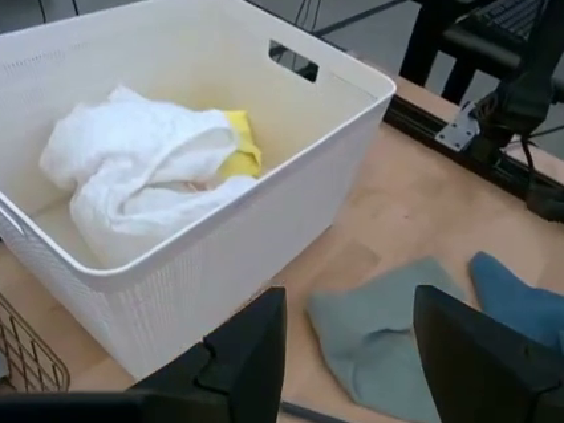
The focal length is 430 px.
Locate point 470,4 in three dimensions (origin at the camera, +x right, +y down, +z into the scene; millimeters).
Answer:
(422, -463, 947)

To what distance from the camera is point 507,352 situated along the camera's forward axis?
0.07 metres

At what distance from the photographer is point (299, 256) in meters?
0.56

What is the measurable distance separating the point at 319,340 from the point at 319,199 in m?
0.16

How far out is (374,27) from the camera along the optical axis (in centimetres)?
311.5

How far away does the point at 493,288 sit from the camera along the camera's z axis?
56.0 cm

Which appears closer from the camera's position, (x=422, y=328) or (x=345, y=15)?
(x=422, y=328)

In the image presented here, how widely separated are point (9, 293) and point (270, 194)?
0.33 metres

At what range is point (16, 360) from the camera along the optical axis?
16.72 inches

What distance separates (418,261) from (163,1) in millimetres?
457

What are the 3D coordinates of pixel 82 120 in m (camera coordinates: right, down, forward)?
(-0.201, -0.093, 0.450)

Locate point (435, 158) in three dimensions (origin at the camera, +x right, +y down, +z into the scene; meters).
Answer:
(0.272, -0.094, 0.746)

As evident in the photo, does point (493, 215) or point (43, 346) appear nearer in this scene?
point (43, 346)

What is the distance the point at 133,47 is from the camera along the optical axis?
520 mm

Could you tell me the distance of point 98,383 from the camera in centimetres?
42.3

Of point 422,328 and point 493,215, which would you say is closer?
point 422,328

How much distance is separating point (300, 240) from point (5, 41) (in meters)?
0.35

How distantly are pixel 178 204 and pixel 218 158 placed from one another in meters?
0.08

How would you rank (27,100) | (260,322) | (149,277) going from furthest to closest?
(27,100) > (149,277) > (260,322)

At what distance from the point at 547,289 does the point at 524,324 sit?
0.297 ft

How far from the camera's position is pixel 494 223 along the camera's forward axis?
0.65 metres

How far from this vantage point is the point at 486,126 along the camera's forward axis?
0.70 metres

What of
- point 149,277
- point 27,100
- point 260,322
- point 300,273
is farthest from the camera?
point 300,273
